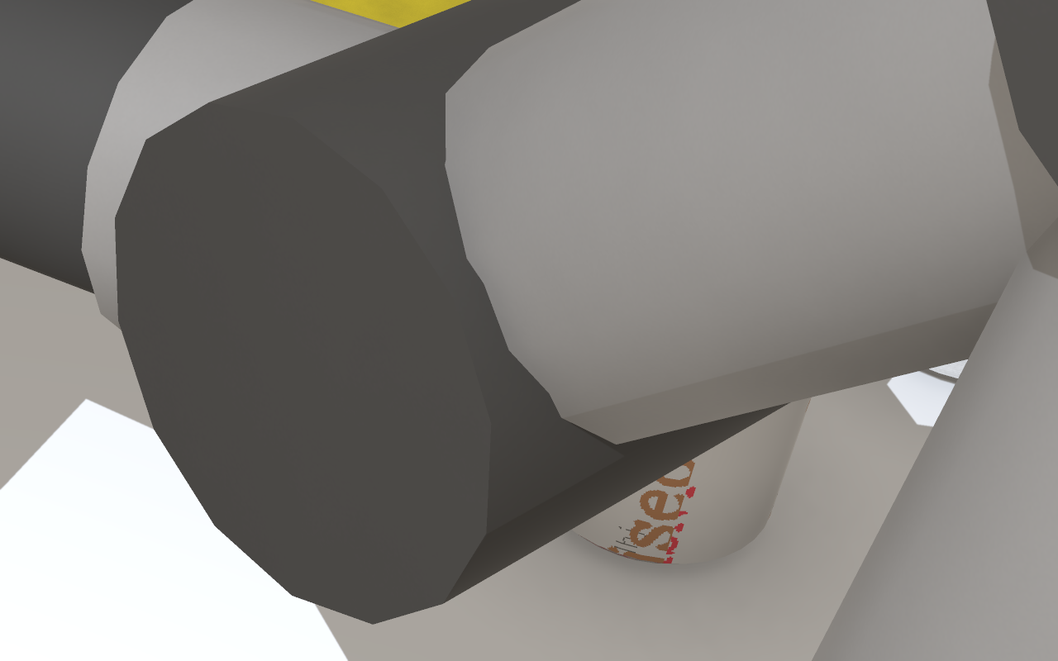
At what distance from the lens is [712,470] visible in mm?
702

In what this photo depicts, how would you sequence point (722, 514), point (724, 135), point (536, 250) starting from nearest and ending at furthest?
point (724, 135) → point (536, 250) → point (722, 514)

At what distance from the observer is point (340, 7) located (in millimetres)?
2284

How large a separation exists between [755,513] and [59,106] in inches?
9.73

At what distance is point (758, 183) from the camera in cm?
40.0

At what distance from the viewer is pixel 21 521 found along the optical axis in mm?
695

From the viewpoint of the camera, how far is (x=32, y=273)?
76.8 cm

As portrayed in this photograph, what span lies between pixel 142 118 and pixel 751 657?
24.9 cm

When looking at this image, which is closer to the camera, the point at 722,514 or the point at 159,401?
the point at 159,401

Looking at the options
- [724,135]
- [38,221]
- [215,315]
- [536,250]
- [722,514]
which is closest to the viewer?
[724,135]

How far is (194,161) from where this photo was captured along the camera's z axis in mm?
502

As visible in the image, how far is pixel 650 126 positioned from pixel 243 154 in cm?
9.7

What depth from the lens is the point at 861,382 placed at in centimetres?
43.6

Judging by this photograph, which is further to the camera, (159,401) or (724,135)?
(159,401)

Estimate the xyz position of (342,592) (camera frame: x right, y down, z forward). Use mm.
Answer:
(-34, 47, 517)

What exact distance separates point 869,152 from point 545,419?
0.118 metres

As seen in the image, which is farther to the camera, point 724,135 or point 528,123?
point 528,123

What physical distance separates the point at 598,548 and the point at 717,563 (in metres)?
0.032

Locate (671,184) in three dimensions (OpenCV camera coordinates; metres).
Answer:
(0.021, -0.021, 0.417)

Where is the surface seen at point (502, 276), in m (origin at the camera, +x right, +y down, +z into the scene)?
(-0.004, -0.009, 0.465)

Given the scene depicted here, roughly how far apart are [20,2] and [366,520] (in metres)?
0.134

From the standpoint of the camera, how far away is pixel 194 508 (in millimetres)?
710

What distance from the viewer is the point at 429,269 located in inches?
18.40
